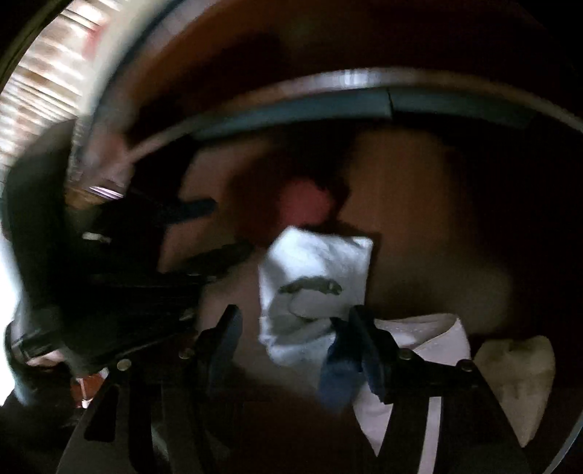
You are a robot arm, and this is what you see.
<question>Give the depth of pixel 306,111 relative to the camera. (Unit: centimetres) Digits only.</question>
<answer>18.8</answer>
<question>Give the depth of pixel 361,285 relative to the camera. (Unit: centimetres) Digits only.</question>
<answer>13.8</answer>
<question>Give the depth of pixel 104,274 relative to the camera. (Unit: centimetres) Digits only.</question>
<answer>6.7</answer>
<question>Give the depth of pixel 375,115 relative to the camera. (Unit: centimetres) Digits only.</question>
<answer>16.5</answer>
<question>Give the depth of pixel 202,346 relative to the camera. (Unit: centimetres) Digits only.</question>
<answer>8.0</answer>
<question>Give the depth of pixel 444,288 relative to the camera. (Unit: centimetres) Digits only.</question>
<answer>11.8</answer>
